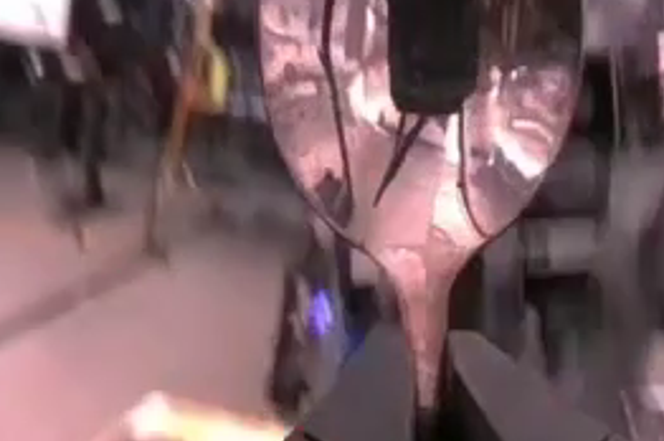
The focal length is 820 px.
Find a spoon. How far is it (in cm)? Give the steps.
Location: (414, 168)
Edge pixels: (264, 88), (576, 88)
Size in pixels = 576 - 264 = 312 px
True size ≈ 3.9 cm
Distance = focal length × true size / size in pixels = 820 × 3.9 / 312 = 10.2 cm
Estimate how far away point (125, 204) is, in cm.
477.8
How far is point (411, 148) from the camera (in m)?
0.103
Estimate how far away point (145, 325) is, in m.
3.157
